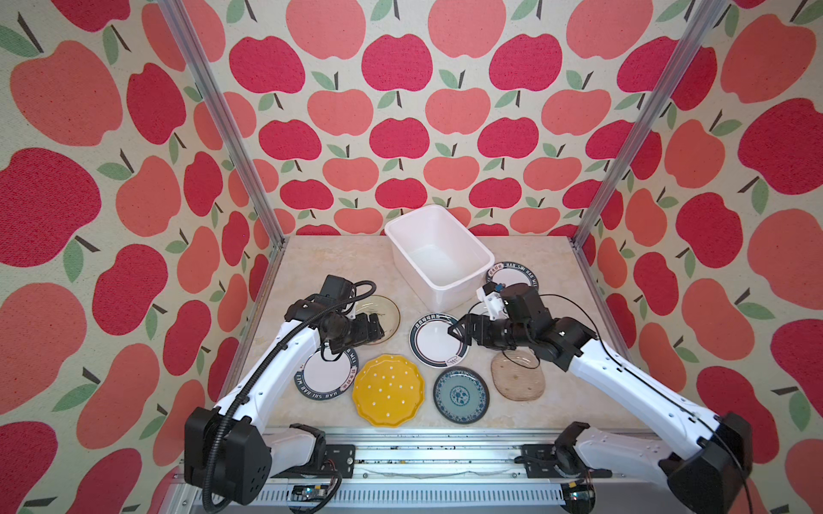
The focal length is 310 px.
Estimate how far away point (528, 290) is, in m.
0.581
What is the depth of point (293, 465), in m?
0.600
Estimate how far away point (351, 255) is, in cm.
119.3
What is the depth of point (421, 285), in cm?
89.3
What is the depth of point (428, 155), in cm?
101.6
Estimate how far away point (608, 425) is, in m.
0.812
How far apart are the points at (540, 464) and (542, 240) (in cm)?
78.4
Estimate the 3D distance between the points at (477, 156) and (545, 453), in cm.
86.1
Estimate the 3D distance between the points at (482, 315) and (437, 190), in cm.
58.9
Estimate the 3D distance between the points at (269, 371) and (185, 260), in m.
0.463
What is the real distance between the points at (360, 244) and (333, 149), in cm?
36.5
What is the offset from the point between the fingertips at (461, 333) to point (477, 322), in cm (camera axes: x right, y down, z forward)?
2.2, -4.2, -8.3
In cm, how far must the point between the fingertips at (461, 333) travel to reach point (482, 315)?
11.4
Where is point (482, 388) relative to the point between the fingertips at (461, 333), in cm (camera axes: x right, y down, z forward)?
7.3, 17.0, 9.9
